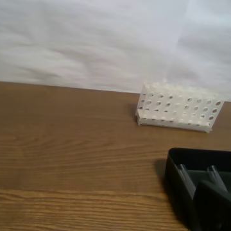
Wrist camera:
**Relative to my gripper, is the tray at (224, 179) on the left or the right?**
Right

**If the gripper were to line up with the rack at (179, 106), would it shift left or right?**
Right

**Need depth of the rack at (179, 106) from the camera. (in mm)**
About 476 mm

